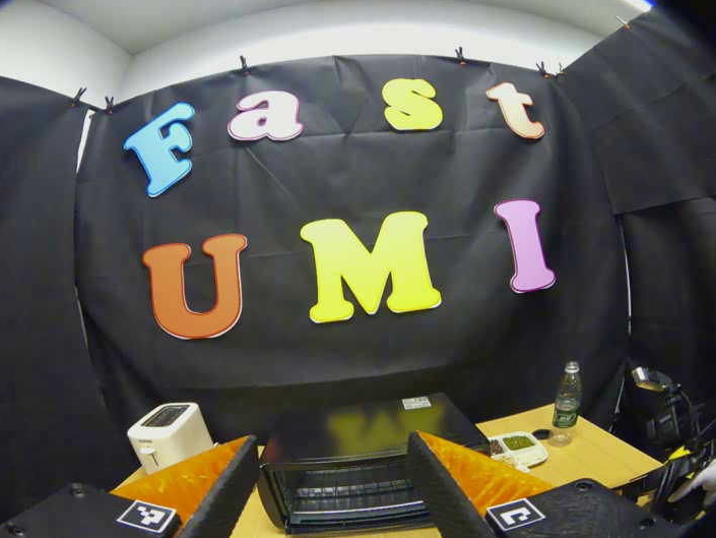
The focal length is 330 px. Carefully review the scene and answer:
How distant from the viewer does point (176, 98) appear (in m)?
0.821

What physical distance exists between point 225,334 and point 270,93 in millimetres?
828

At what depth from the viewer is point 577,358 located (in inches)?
31.63

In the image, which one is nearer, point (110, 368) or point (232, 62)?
point (110, 368)

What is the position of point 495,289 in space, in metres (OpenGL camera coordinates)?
(0.367, -0.054, -0.810)

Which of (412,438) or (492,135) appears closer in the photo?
(412,438)

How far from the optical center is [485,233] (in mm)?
846

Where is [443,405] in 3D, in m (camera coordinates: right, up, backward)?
(0.150, -0.259, -0.494)

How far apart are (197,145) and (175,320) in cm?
58.2

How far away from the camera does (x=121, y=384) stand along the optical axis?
0.720 meters

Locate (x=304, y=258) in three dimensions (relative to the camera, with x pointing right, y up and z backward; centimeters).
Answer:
(-13.6, 3.0, -81.3)

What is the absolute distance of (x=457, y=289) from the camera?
82.0 cm

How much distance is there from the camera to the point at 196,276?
0.781 metres

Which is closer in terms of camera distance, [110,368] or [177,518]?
[177,518]

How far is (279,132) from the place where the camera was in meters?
0.853

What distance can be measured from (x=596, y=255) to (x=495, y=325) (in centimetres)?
46.2

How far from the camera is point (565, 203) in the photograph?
871 mm

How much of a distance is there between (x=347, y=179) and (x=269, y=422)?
76.3 centimetres

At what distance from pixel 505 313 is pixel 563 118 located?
0.874 meters

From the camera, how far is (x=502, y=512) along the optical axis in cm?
5.8

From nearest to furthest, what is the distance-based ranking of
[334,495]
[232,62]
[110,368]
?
[334,495] → [110,368] → [232,62]

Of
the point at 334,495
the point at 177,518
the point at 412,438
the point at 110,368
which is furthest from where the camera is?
the point at 110,368

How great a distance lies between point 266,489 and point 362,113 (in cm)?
104.1
